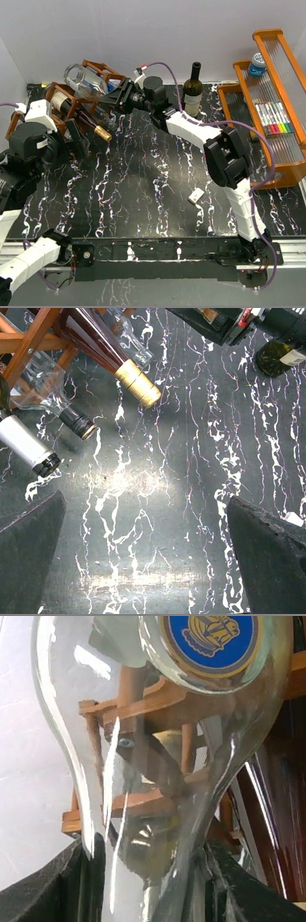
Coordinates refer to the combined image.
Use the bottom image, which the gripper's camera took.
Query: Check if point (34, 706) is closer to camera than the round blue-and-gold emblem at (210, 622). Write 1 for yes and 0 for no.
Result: 0
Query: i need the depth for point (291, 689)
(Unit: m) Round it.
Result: 0.19
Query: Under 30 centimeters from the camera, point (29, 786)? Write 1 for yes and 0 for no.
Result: 0
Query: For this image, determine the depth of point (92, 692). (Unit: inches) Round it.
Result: 5
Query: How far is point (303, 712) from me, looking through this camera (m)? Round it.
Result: 0.22
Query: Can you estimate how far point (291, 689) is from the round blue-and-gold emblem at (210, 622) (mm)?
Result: 88
